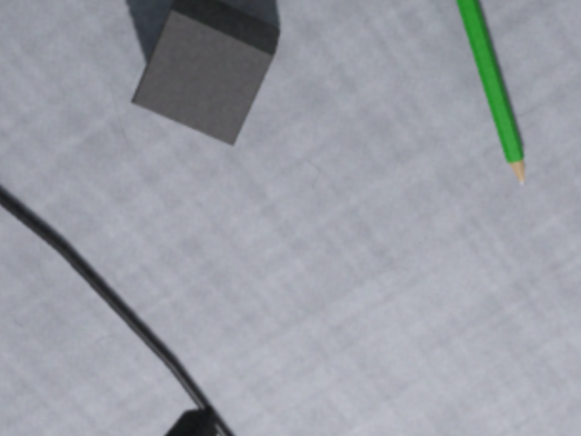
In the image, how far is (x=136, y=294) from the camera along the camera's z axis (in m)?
0.404

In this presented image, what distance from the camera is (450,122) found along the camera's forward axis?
1.214ft

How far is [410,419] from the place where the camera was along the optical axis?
423 millimetres

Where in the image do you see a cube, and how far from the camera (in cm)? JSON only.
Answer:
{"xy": [206, 65], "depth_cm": 33.1}

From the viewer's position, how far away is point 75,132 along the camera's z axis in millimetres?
379

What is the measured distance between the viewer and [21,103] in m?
0.376
